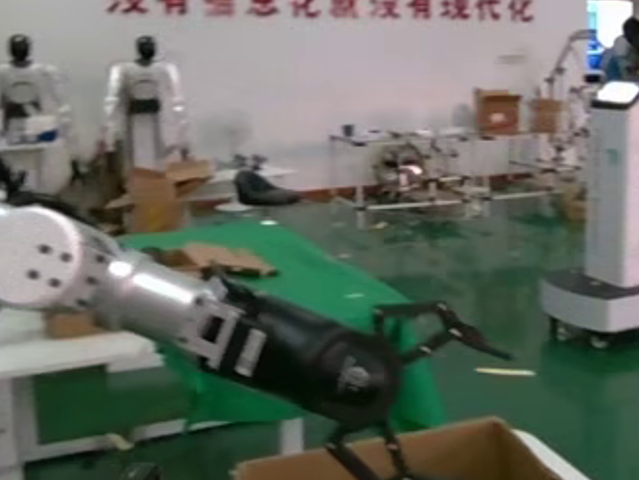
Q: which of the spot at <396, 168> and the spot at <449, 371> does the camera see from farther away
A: Of the pair the spot at <396, 168> and the spot at <449, 371>, the one farther out is the spot at <396, 168>.
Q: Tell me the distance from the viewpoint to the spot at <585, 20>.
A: The camera is separated from the spot at <585, 20> by 6.56 m.
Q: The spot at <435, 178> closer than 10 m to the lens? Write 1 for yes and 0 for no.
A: 1
